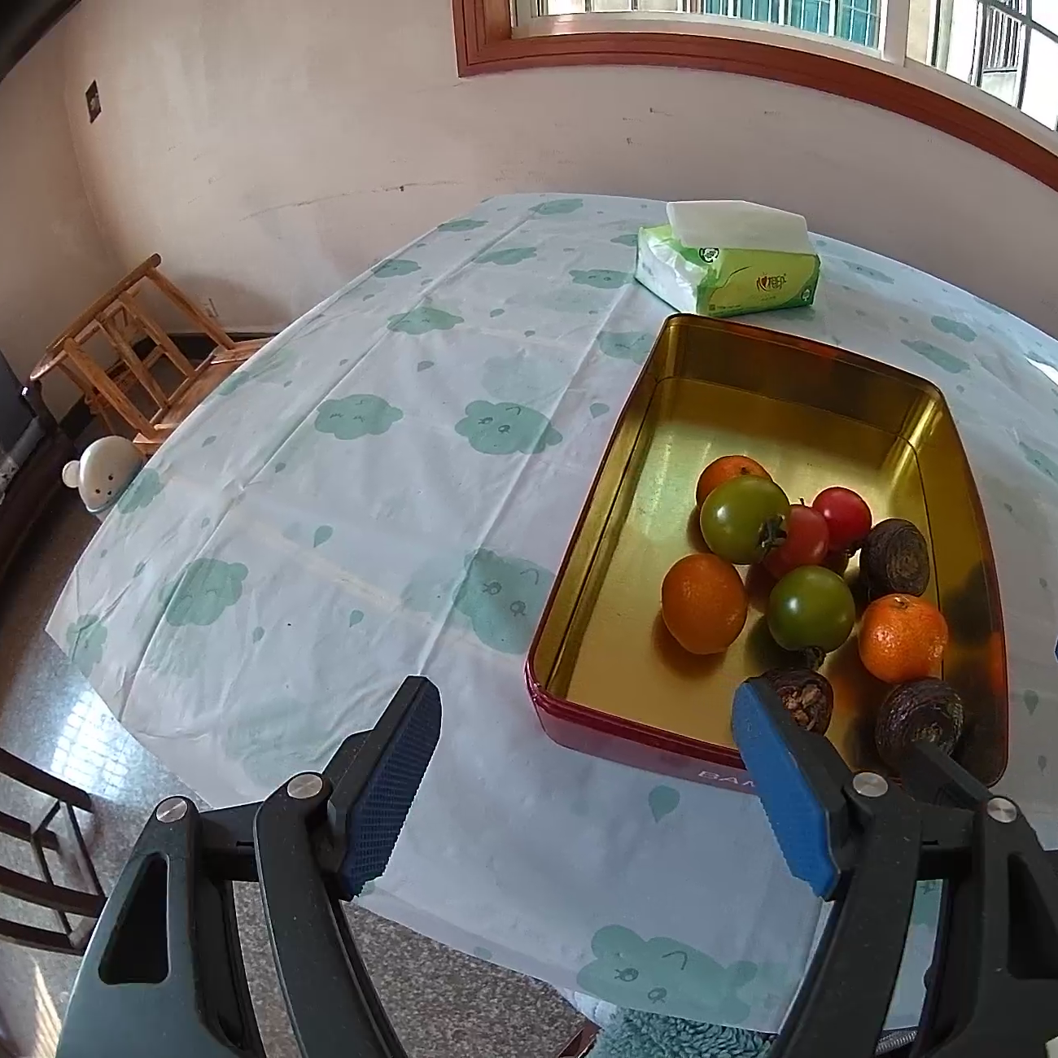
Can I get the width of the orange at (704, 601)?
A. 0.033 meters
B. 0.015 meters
A
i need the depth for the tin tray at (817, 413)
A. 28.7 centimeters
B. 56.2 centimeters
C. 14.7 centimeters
A
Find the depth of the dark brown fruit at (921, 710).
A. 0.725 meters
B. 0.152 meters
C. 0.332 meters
B
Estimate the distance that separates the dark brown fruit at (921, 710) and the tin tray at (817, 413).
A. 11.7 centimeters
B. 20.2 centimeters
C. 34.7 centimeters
B
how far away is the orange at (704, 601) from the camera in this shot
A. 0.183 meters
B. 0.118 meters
A
